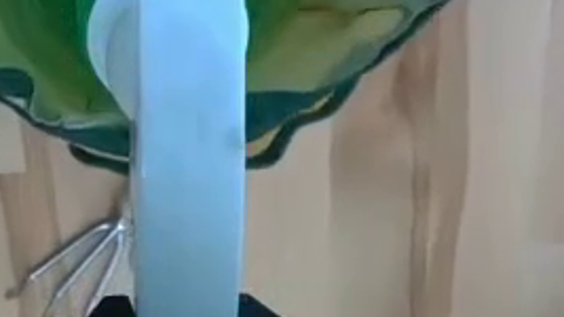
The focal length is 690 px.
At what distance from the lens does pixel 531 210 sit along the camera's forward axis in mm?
332

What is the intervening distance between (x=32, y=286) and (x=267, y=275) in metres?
0.11

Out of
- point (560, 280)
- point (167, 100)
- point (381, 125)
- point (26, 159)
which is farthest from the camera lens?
point (560, 280)

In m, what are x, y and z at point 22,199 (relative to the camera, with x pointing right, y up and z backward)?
(-0.113, -0.017, -0.286)

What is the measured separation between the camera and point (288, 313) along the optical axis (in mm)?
322

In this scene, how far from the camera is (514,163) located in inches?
12.81

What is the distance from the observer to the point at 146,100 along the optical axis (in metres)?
0.09

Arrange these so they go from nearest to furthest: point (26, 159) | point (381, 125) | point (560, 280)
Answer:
point (26, 159), point (381, 125), point (560, 280)

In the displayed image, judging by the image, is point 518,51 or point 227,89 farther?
point 518,51

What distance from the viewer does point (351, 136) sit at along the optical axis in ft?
1.01

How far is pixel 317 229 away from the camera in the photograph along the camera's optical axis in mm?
315

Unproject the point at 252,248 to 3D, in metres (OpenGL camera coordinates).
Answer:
(-0.014, -0.040, -0.311)

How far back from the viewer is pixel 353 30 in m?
0.15

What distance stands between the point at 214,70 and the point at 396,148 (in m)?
0.23

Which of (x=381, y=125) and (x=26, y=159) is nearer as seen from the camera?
(x=26, y=159)

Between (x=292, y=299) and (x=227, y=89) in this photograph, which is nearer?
(x=227, y=89)

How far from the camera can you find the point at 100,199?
0.29m

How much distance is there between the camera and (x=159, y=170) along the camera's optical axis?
0.09 m

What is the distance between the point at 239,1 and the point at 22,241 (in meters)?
0.23

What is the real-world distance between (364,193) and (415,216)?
2.6 cm

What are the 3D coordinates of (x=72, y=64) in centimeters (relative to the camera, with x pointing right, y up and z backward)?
(-4.1, 1.9, -13.2)

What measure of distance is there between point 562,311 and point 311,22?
0.825 feet

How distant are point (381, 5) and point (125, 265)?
192mm
